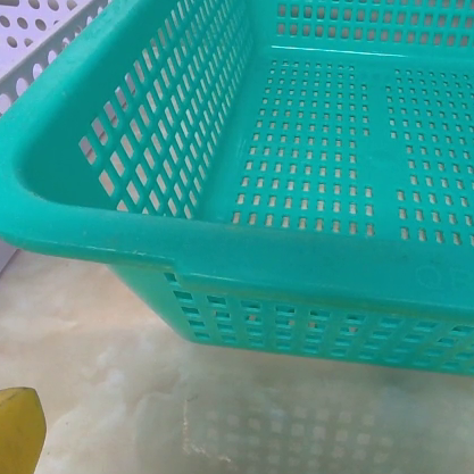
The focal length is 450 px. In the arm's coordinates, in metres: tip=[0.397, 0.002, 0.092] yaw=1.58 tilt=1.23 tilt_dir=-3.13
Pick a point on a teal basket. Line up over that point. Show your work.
Teal basket: pixel (241, 248)
Spot straight below the gripper: below the picture
Error right in the picture ~ -0.005 m
Error up in the picture ~ 0.024 m
Picture right, in the arm's axes = (cos(yaw), sin(yaw)) = (cos(1.58), sin(1.58)) = (-0.009, 1.000)
Picture up, in the arm's axes = (-sin(yaw), cos(yaw)) = (-1.000, -0.009)
Move = error right * picture right + error up * picture up = -0.005 * (-0.009, 1.000) + 0.024 * (-1.000, -0.009) = (-0.024, -0.005) m
New position = tip + move = (0.397, 0.002) + (-0.024, -0.005) = (0.373, -0.003) m
Length of the move = sqrt((-0.024)**2 + (-0.005)**2) = 0.025 m
Lined up before moving (within 0.02 m)? 0.025 >= 0.02, so no
